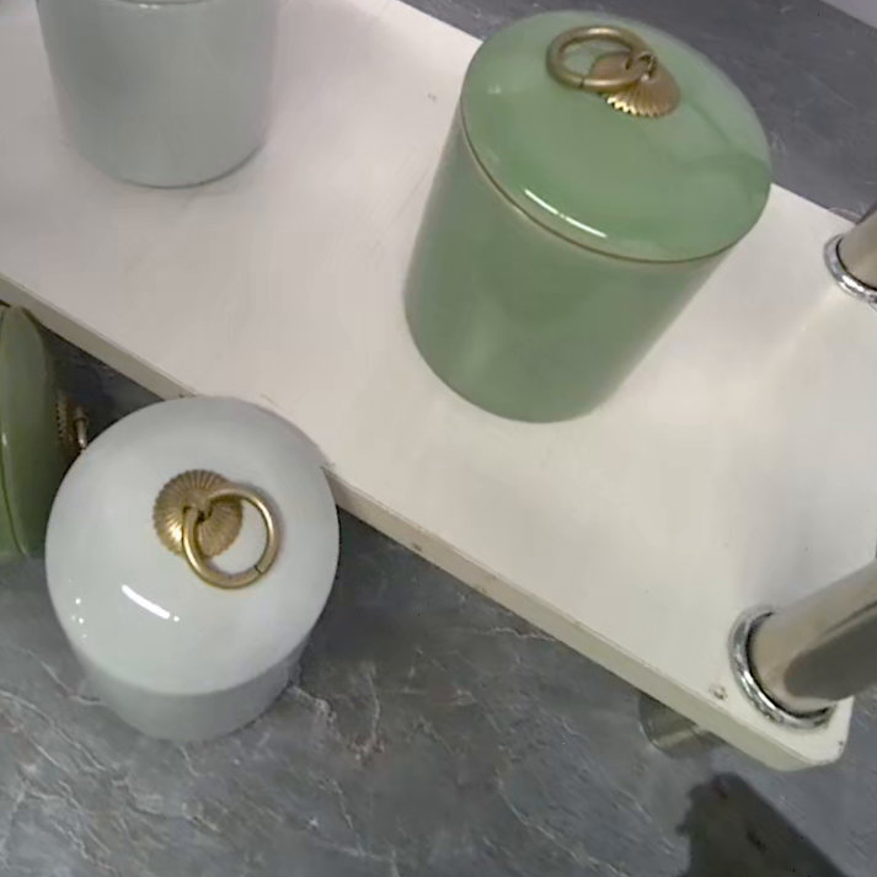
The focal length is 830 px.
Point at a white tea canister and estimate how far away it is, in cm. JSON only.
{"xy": [196, 525], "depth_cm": 20.1}
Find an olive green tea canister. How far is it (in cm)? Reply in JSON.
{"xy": [605, 172], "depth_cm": 19.4}
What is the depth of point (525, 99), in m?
0.20
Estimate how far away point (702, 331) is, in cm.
29.1
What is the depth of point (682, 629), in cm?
23.6
